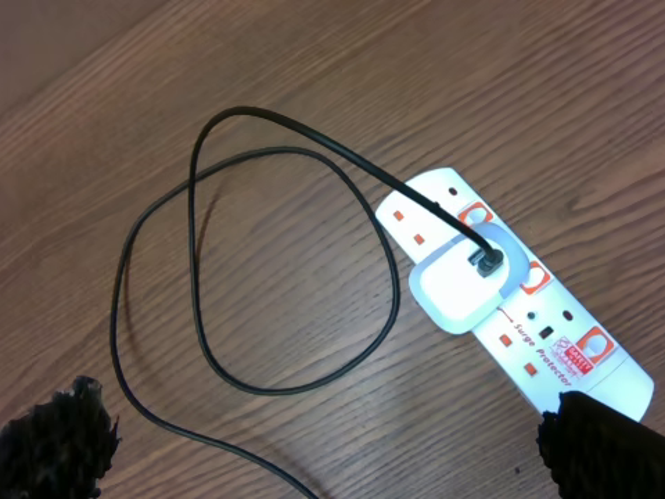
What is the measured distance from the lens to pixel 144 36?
1.430 feet

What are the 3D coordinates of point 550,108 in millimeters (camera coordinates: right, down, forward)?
(162, -104, 329)

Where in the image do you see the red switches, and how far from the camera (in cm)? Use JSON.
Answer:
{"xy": [536, 275], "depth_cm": 28.5}

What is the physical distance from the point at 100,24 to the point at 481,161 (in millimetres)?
375

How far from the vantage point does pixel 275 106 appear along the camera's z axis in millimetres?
385

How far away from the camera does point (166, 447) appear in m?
0.345

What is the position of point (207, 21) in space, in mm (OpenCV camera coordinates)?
(-118, -215, 421)

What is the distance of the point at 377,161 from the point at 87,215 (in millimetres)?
265

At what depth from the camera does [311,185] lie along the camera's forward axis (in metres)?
0.361

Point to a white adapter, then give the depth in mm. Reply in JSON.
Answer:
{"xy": [453, 294], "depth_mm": 264}

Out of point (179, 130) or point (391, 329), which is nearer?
point (391, 329)

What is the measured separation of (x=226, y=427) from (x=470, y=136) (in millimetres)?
286

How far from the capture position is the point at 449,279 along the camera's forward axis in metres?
0.267

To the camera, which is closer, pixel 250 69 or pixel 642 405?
pixel 642 405

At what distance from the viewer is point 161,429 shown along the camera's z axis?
0.349 meters

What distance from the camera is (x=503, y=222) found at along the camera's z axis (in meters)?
0.301

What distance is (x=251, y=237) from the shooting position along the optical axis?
0.365 m

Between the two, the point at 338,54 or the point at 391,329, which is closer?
the point at 391,329

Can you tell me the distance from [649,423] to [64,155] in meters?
0.517

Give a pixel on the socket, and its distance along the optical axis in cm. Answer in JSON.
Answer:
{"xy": [550, 326], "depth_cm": 27.5}
